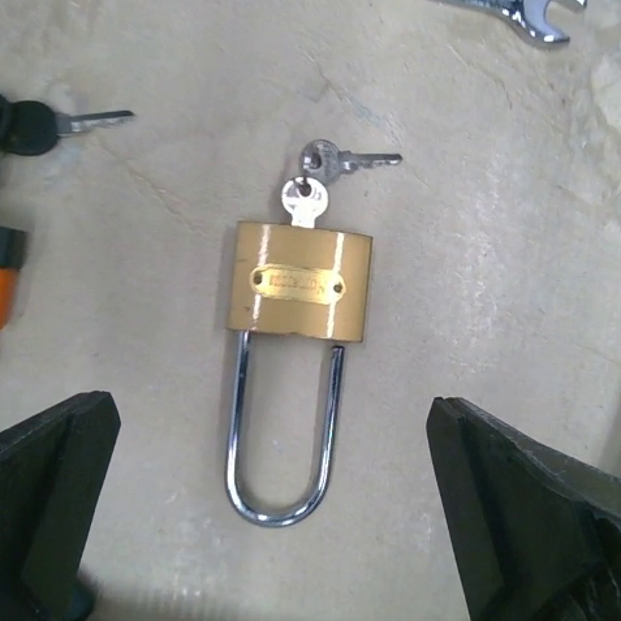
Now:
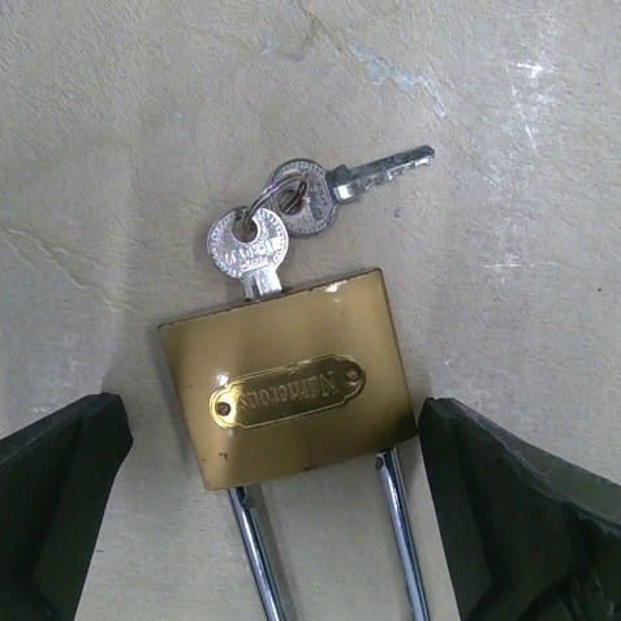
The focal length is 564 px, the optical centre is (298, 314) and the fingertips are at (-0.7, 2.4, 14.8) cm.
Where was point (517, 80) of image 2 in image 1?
[440, 127]
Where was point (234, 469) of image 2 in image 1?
[250, 319]
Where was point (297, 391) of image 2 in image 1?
[303, 285]
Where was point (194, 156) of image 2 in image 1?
[251, 147]
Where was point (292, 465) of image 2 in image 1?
[284, 328]
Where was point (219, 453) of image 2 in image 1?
[244, 306]
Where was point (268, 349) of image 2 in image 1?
[295, 254]
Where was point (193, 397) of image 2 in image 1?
[243, 267]
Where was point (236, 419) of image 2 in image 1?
[262, 289]
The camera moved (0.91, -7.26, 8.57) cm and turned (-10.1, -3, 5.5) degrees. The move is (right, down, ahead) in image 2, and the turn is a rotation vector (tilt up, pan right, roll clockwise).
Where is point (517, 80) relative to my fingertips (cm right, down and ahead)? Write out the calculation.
Same point in image 1: (440, 127)
Lens distortion: small
With the camera's turn undone = (440, 127) rotated by (10.1, 3, -5.5) degrees = (459, -11)
Parallax in y = -11 - 80 = -91 px
Pixels from centre = -11 - 314 = -325 px
Depth = (focal length * move down - pixels from centre * move ahead) / parallax = (564 * (-7.26) - (-325) * 8.57) / (-91) = (-4094.64 - (-2785.25)) / (-91) = -1309.39 / (-91) = 14.4 cm
Right of the camera = (x - centre x) * depth / focal length = (517 - 298) * 14.4 / 564 = 5.6 cm
Down from the camera = (y - centre y) * depth / focal length = (80 - 314) * 14.4 / 564 = -6.0 cm
Offset = (right, down, depth) - fingertips = (5.6, -6.0, 14.4) - (-0.7, 2.4, 14.8) = (6.3, -8.4, -0.4) cm
Between the fingers? no
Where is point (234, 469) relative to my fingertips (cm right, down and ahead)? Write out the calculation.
Same point in image 1: (250, 319)
Lens distortion: small
With the camera's turn undone = (250, 319) rotated by (10.1, 3, -5.5) degrees = (275, 222)
Parallax in y = 222 - 469 = -247 px
Pixels from centre = 222 - 314 = -92 px
Depth = (focal length * move down - pixels from centre * move ahead) / parallax = (564 * (-7.26) - (-92) * 8.57) / (-247) = (-4094.64 - (-788.44)) / (-247) = -3306.2 / (-247) = 13.4 cm
Right of the camera = (x - centre x) * depth / focal length = (234 - 298) * 13.4 / 564 = -1.5 cm
Down from the camera = (y - centre y) * depth / focal length = (469 - 314) * 13.4 / 564 = 3.7 cm
Offset = (right, down, depth) - fingertips = (-1.5, 3.7, 13.4) - (-0.7, 2.4, 14.8) = (-0.8, 1.3, -1.4) cm
Between the fingers? yes
